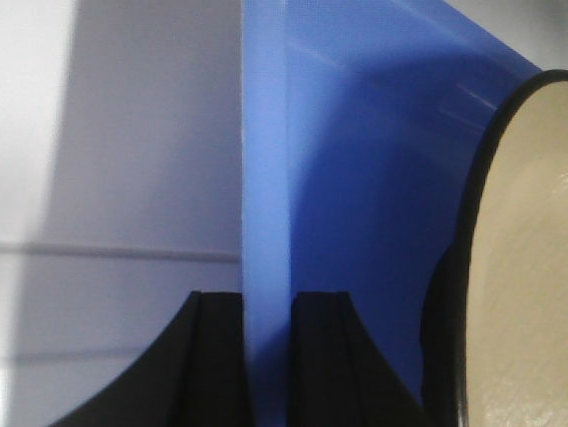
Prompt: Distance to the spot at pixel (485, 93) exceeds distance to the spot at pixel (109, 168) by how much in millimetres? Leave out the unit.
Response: 36

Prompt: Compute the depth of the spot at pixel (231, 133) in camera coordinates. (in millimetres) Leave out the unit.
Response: 234

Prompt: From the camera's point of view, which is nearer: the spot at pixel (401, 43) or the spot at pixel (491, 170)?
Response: spot at pixel (491, 170)

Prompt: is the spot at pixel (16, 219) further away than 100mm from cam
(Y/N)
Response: Y

